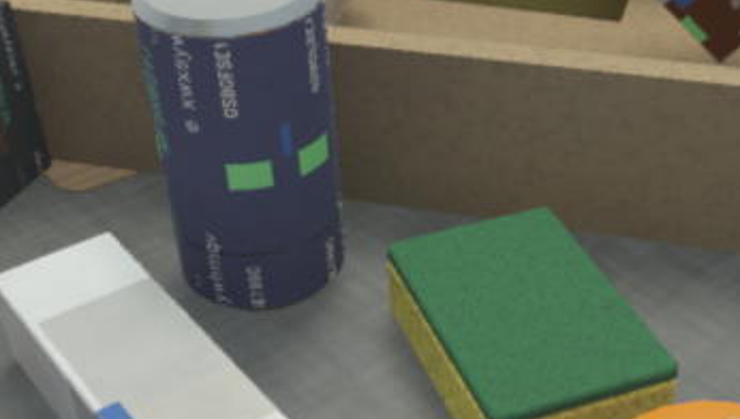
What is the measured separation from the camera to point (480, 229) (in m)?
0.454

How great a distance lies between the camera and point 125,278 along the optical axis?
42.8 cm

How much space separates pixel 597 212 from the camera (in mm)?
495

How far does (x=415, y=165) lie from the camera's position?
510mm

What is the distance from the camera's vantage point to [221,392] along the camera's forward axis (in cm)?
37.6

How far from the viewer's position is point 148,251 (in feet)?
1.666
